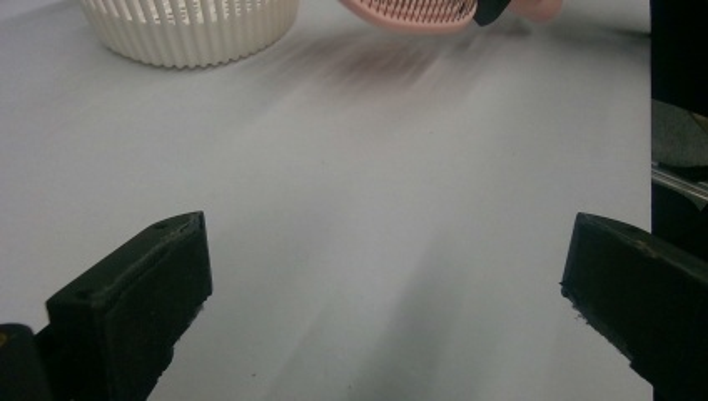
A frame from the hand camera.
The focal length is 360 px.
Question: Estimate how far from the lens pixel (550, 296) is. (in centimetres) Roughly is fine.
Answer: Maybe 17 cm.

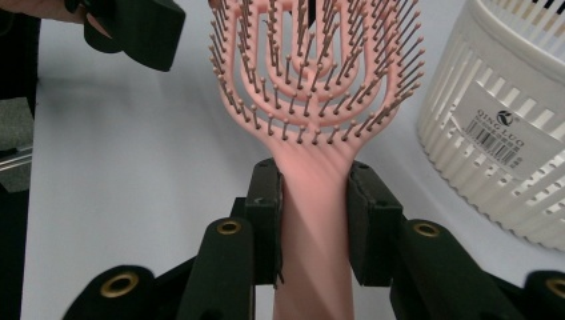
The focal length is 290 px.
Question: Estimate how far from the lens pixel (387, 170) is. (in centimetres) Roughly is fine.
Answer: Maybe 21 cm.

